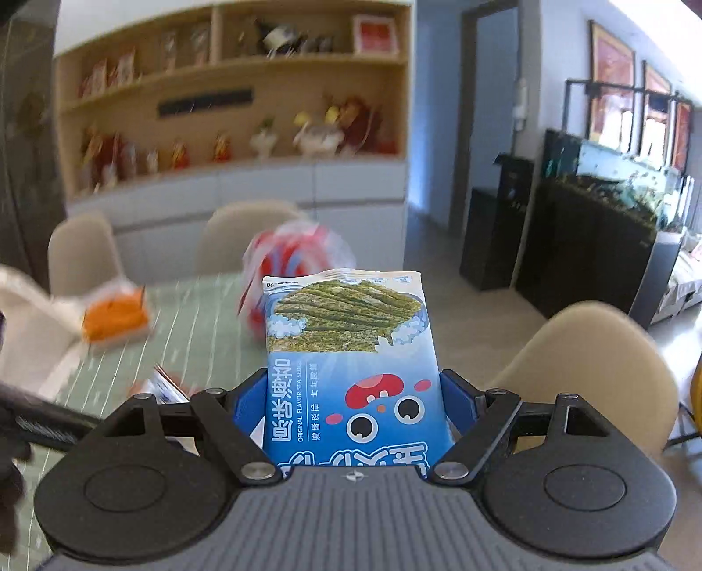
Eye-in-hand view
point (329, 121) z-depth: 4.6 ft
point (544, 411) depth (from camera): 0.3 ft
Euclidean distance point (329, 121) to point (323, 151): 0.5 ft
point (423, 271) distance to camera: 8.4 ft
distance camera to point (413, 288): 0.5 ft
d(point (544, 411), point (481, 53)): 10.8 ft
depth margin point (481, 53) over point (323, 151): 2.7 ft
